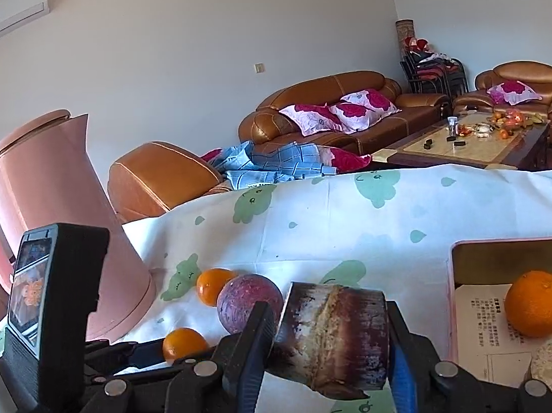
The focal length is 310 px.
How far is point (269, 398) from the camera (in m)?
0.180
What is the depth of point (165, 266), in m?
0.337
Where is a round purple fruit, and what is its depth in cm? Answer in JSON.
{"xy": [244, 290], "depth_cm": 21.8}
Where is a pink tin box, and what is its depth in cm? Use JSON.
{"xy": [500, 260], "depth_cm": 20.5}
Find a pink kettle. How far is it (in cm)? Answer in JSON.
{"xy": [62, 194], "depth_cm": 20.9}
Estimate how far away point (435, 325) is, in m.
0.206
